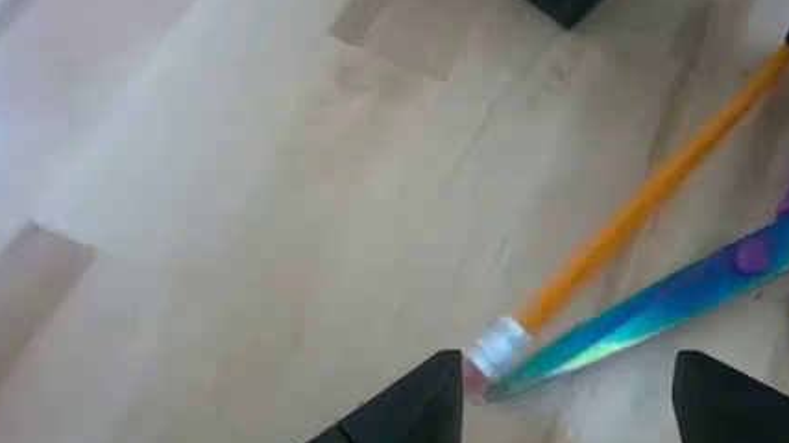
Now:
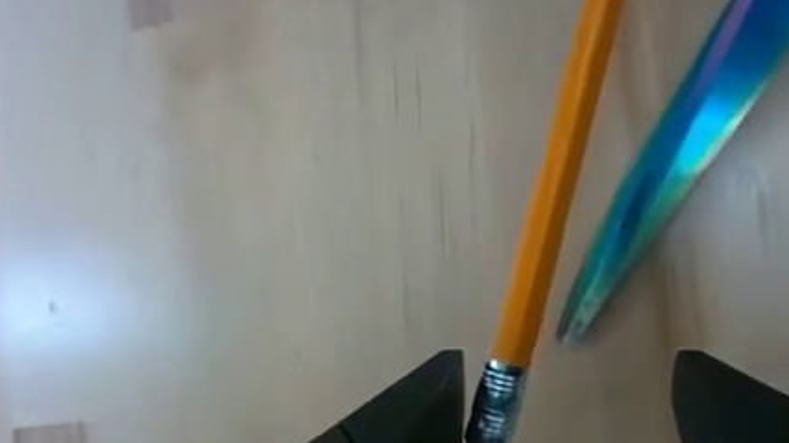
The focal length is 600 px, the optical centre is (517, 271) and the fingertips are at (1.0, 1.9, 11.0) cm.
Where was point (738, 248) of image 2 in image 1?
[610, 410]
